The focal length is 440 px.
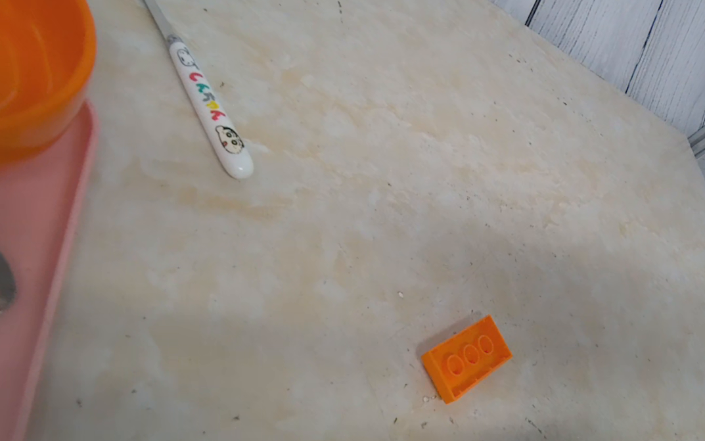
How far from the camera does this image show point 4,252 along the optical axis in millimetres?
195

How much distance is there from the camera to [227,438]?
0.193 meters

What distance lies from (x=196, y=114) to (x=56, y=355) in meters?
0.139

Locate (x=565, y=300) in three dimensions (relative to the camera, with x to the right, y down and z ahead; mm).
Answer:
(184, 63, 351)

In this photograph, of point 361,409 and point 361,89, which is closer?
point 361,409

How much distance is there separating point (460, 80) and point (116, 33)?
0.280m

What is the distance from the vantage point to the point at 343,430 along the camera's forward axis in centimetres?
21.5

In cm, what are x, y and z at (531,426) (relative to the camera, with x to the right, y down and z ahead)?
(12.0, 12.9, 26.7)

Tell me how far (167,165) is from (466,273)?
0.195m

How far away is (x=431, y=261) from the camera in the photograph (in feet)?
0.988

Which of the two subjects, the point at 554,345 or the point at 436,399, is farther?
the point at 554,345

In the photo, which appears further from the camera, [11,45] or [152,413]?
[11,45]

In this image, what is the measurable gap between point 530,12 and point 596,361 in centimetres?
44.7

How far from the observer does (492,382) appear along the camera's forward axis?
27.2 centimetres

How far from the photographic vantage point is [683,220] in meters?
0.564

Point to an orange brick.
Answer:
(467, 358)

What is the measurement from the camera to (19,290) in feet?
0.625

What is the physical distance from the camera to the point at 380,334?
254 millimetres
